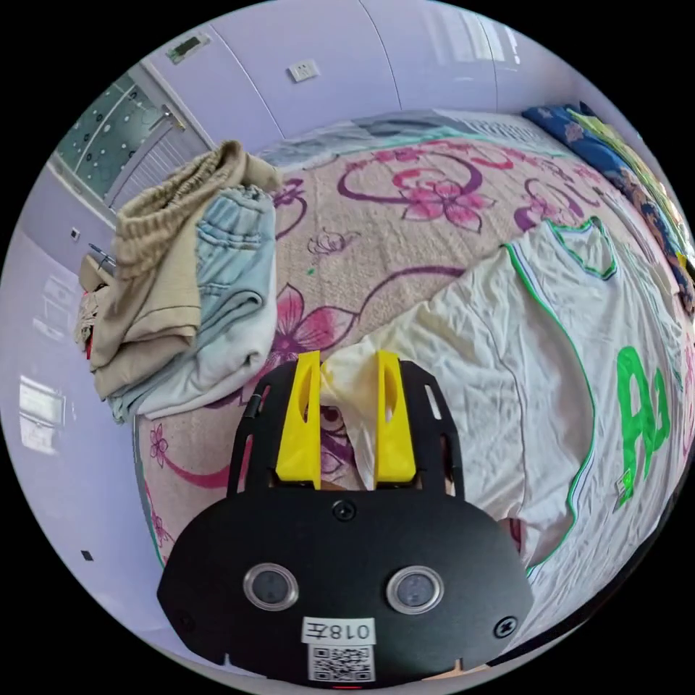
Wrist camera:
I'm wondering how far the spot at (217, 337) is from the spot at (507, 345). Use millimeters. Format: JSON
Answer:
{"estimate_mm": 365}
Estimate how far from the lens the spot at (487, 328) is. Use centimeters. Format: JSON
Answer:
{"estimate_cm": 21.3}
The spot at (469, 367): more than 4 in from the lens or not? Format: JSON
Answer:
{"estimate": true}
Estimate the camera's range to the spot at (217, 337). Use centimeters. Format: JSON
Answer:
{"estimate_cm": 23.7}
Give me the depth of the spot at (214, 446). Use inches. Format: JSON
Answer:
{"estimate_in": 10.0}
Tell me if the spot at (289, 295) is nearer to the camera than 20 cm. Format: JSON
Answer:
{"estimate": false}
